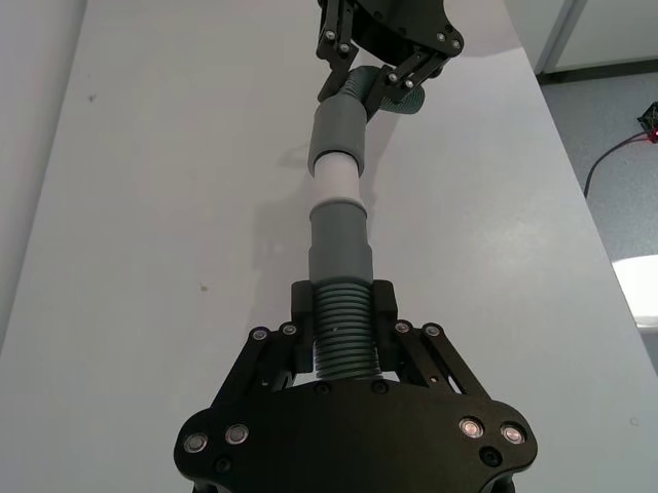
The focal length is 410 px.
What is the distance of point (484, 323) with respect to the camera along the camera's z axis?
30.7 centimetres

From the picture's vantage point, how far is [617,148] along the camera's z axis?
144.1 centimetres

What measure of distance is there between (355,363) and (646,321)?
1.12m

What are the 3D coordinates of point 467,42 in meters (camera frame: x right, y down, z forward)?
(0.170, -0.251, 0.489)

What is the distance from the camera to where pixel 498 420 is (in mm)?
102

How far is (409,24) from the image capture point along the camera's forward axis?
0.24 meters

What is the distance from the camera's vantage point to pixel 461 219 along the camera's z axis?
35.6 centimetres

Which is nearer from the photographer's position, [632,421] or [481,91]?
[632,421]

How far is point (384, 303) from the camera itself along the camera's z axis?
15.3 centimetres

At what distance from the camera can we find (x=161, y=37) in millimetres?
487

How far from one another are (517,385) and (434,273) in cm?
10.0

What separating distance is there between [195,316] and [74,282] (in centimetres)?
10.5

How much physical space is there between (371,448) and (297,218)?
273 mm

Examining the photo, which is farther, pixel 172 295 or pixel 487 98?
pixel 487 98

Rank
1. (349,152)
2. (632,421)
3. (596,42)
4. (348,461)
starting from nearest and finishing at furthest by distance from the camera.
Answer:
1. (348,461)
2. (349,152)
3. (632,421)
4. (596,42)

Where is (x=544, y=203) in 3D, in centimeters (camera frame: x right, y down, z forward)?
(19.8, -4.0, 36.7)

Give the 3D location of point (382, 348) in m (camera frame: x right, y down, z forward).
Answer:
(0.020, 0.036, 0.145)

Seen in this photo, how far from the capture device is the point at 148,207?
35.7 centimetres

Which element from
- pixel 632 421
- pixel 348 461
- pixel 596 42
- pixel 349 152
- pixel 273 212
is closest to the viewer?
pixel 348 461

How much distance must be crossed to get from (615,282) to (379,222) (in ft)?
0.65

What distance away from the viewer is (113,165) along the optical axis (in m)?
0.38

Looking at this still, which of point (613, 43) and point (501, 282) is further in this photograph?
point (613, 43)

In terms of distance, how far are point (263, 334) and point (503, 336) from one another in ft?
0.73
